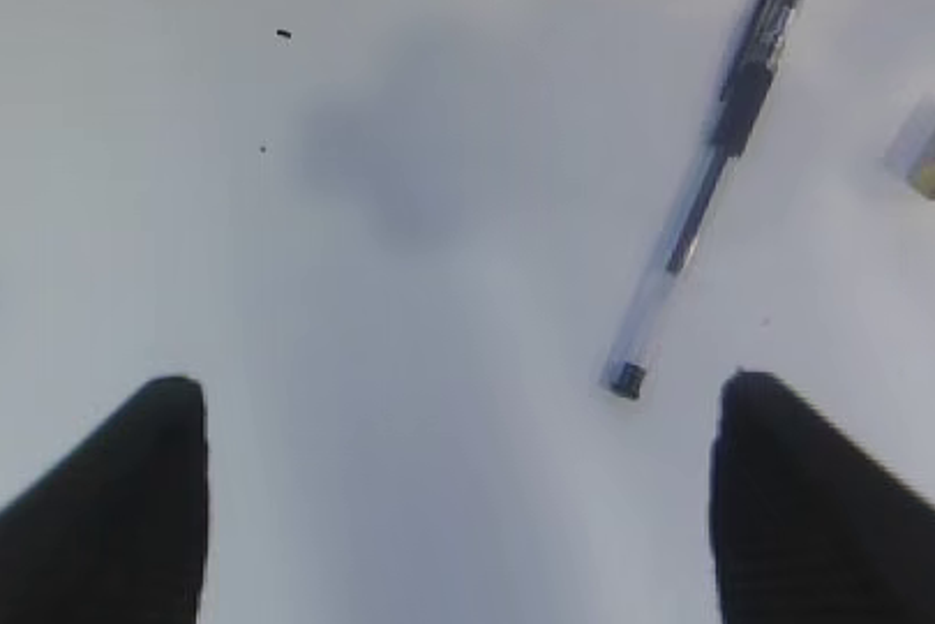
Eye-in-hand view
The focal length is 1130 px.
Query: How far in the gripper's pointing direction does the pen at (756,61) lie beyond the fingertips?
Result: around 24.4 centimeters
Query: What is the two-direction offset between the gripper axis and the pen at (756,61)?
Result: right 9.5 centimeters, down 2.8 centimeters
